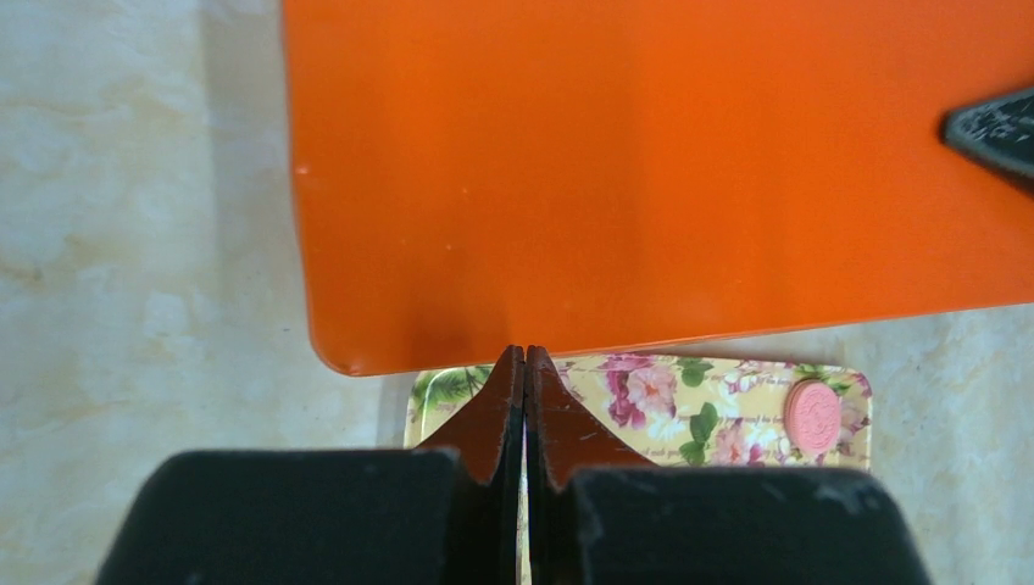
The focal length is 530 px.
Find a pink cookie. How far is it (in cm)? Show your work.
Position in the image: (809, 414)
Endpoints: (812, 380), (812, 455)
Apparent size = 455 - 380 = 75 px
Actual size: about 4.5 cm
Distance = focal length * actual size / apparent size = 530 * 4.5 / 75 = 31.8 cm
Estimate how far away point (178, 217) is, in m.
0.199
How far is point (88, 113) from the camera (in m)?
0.189
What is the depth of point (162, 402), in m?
0.196
